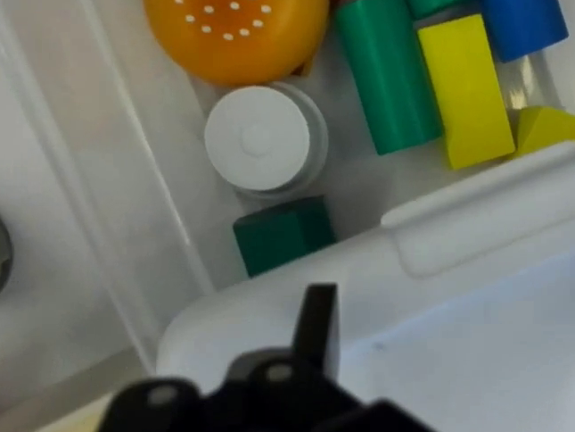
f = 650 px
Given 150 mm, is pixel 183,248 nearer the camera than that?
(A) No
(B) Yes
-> (A)
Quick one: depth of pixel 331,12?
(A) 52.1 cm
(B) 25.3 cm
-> (B)
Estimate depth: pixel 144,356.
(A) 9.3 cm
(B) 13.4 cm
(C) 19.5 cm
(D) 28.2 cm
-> (D)
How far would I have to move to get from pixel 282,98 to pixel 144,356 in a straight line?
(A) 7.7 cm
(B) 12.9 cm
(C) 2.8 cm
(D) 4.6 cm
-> (B)
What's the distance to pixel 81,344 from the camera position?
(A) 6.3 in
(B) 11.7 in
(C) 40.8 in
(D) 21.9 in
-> (B)
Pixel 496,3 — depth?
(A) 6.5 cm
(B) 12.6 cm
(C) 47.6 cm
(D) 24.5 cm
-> (D)
